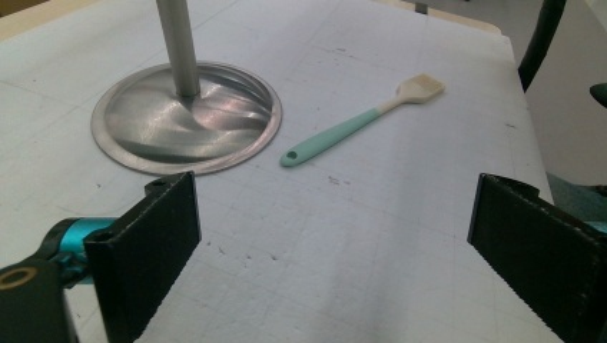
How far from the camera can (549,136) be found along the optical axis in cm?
139.4

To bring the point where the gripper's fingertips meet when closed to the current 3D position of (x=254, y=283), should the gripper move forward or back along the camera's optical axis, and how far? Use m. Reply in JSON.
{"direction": "forward", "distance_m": 0.056}

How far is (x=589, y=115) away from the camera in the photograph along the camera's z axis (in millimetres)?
1551

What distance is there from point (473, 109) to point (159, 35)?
34.2cm

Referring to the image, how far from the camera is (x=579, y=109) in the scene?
158.3cm

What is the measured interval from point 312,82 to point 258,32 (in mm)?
116

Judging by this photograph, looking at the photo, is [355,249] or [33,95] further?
[33,95]

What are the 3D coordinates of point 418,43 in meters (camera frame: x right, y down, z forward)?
(0.148, -0.165, 0.399)

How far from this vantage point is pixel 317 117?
272 millimetres

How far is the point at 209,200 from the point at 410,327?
13.9 centimetres

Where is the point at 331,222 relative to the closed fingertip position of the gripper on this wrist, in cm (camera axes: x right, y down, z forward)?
(0.8, 2.6, 8.8)

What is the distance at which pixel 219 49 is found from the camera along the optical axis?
0.332 metres

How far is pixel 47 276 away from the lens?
2.29 inches

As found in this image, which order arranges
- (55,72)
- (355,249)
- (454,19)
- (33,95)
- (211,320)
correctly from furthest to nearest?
(454,19) > (55,72) > (33,95) > (355,249) > (211,320)

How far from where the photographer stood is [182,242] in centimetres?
8.6

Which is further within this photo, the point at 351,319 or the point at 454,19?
the point at 454,19

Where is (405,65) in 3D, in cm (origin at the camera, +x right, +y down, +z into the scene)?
(11.7, -12.2, 35.6)

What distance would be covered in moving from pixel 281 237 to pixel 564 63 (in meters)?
2.508

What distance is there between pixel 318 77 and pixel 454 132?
0.140 meters

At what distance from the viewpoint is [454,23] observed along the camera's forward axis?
1.517ft

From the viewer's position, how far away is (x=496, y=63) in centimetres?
38.7

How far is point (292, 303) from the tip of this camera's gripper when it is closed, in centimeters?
8.3

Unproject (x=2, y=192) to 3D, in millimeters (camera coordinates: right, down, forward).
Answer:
(-184, 13, 188)

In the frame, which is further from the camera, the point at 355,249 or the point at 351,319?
the point at 355,249

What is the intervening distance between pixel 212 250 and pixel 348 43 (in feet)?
0.986

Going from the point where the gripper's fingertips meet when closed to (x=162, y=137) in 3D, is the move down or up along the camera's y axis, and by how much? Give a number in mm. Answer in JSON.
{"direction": "up", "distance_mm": 32}

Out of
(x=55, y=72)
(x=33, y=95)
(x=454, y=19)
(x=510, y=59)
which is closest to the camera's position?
(x=33, y=95)
